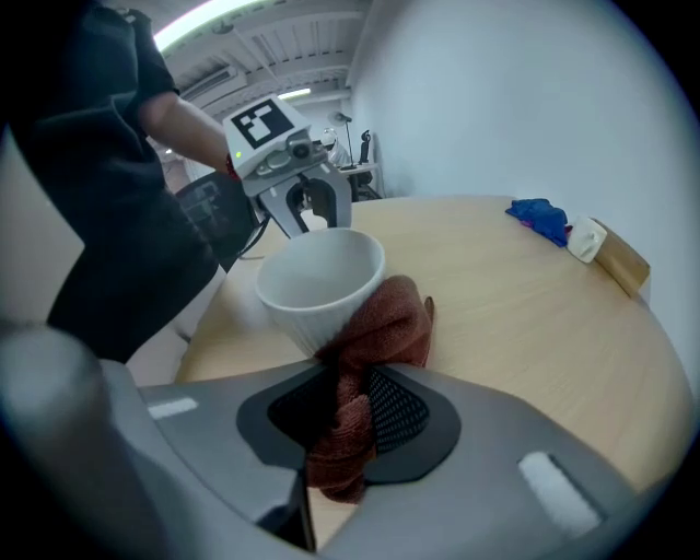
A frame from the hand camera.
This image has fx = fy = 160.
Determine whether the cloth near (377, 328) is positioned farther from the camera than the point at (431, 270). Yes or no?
no
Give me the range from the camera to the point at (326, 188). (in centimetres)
17.7 cm
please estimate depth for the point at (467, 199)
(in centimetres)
48.5 cm
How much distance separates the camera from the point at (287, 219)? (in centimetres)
16.4 cm
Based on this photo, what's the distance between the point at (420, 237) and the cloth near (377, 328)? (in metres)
0.266 m
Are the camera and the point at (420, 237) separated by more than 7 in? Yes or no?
yes
